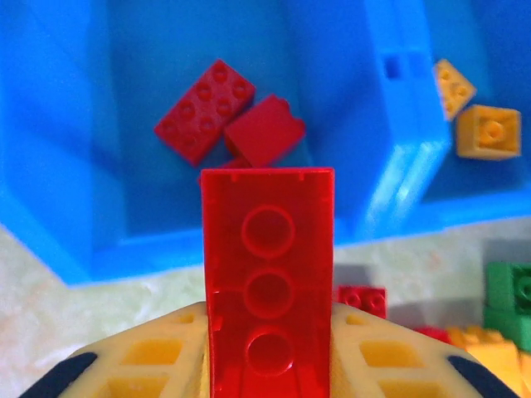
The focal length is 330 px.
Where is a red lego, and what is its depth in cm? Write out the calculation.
Position in the image: (268, 217)
Edges: (206, 283), (331, 283)
Apparent size = 331 - 206 = 125 px
Actual size: about 3.0 cm
Distance = focal length * actual size / apparent size = 330 * 3.0 / 125 = 7.9 cm
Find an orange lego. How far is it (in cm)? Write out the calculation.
Position in the image: (489, 132)
Edges: (489, 107), (489, 159)
Apparent size = 159 - 107 = 52 px
Actual size: about 3.6 cm
Distance = focal length * actual size / apparent size = 330 * 3.6 / 52 = 22.8 cm
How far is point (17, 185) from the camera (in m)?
0.109
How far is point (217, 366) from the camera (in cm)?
7.7
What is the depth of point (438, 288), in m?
0.227
